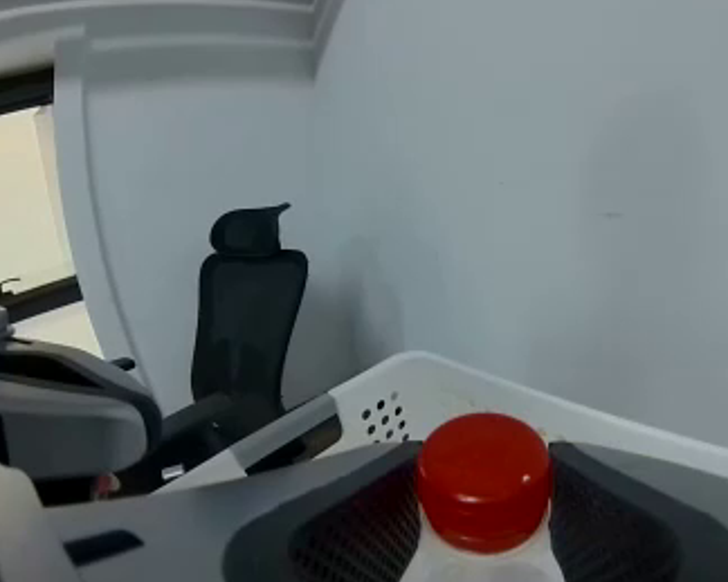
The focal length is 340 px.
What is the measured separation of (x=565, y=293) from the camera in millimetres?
677

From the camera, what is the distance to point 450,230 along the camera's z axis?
3.105ft

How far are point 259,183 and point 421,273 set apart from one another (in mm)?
840

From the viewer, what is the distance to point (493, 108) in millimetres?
705

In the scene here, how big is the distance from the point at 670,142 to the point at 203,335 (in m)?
1.38

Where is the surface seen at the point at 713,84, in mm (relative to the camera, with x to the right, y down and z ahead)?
(535, -350, 298)

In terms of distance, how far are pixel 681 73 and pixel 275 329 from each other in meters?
1.11

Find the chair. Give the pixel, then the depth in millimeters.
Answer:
[243,315], 1089 millimeters

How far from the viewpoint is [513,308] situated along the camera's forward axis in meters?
0.83

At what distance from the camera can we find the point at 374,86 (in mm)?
1067

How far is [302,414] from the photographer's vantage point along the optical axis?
25.5cm

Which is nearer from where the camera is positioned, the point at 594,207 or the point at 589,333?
the point at 594,207

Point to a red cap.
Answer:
(484, 479)

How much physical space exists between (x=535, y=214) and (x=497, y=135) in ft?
0.71

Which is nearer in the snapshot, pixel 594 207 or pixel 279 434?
pixel 279 434

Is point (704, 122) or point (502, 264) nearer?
point (704, 122)

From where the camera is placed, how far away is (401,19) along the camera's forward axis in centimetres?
87.6

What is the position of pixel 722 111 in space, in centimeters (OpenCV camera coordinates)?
(55.1, -30.2, 30.1)

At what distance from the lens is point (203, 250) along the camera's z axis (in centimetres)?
146.3
